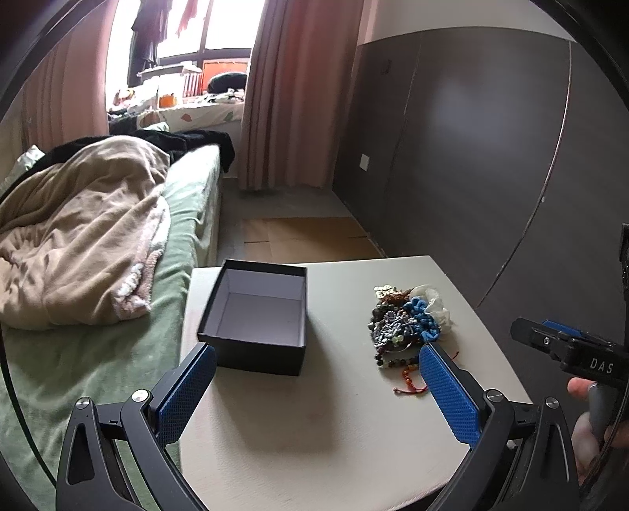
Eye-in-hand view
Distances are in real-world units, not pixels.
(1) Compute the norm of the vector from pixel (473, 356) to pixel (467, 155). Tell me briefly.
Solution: Somewhere around 697 mm.
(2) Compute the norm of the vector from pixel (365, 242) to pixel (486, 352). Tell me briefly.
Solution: Somewhere around 1057 mm.
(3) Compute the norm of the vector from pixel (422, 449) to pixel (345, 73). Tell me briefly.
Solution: Somewhere around 1745 mm.
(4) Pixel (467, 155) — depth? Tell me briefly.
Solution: Roughly 638 mm from the viewpoint.
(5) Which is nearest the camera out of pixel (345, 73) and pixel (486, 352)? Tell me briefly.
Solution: Pixel (486, 352) is closer.
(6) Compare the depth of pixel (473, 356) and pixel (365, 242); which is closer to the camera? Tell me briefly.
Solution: The closer one is pixel (473, 356).
